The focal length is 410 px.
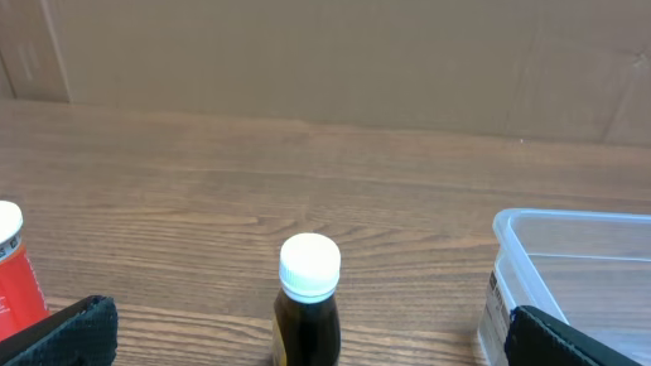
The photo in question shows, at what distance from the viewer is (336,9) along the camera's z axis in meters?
0.527

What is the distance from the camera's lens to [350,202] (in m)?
0.441

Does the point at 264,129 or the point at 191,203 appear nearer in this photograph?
the point at 191,203

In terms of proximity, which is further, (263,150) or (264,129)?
(264,129)

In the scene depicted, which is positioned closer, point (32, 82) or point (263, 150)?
point (263, 150)

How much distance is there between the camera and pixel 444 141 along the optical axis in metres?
0.584

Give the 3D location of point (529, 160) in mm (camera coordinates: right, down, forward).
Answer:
(270, -30, 550)

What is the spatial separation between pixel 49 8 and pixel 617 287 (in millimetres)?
736

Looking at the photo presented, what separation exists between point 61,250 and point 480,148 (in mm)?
510

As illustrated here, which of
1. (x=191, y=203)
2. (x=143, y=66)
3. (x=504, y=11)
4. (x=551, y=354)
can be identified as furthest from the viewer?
(x=143, y=66)

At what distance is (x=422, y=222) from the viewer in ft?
1.372

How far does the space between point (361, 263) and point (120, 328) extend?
0.195 meters

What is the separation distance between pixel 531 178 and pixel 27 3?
70.9 centimetres

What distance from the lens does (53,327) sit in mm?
73

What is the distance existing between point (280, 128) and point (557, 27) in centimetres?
38.7

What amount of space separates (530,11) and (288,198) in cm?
38.8

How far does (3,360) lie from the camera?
0.062m

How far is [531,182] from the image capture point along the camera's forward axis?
0.504 metres

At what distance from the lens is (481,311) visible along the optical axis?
324 mm

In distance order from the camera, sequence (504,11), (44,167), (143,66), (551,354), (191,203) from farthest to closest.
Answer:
(143,66), (504,11), (44,167), (191,203), (551,354)

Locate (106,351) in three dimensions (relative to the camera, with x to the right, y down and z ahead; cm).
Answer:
(-4.9, 3.8, 9.0)

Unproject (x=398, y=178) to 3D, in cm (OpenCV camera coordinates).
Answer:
(8.6, -0.5, 49.0)

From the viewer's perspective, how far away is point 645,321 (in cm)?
32.7
